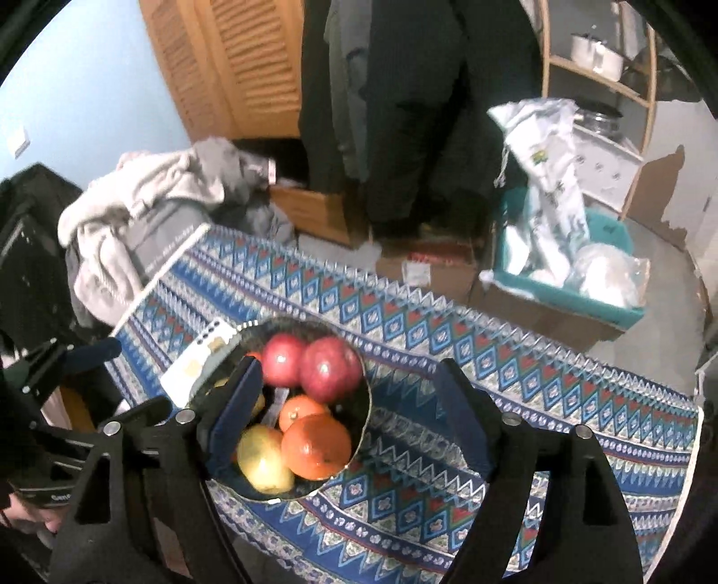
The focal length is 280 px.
Query: How far from the camera would you say the spot at pixel (333, 365) is, in inches? A rough figure will do.
Result: 11 inches.
Query: Tell me if the spot at pixel (156, 146) is beyond 20 inches from the camera.
Result: Yes.
Query: Who is nearer to the camera, the spot at pixel (213, 471) or the spot at pixel (275, 305)?
Result: The spot at pixel (213, 471) is nearer the lens.
Query: How far off is the spot at pixel (375, 146) from whoever took this picture, in inches? A rough figure will do.
Result: Maybe 18 inches.
Query: Could you estimate how far the spot at pixel (492, 341) is from the camera, in inches? A rough figure will do.
Result: That's 12 inches.
Query: Can you estimate how far the spot at pixel (375, 146) is from the spot at pixel (213, 471), in inches? A rough figure will do.
Result: My estimate is 20 inches.
Query: How far is the spot at pixel (385, 158) away from the spot at pixel (156, 146), in inches? A rough figure will do.
Result: 40 inches or so.
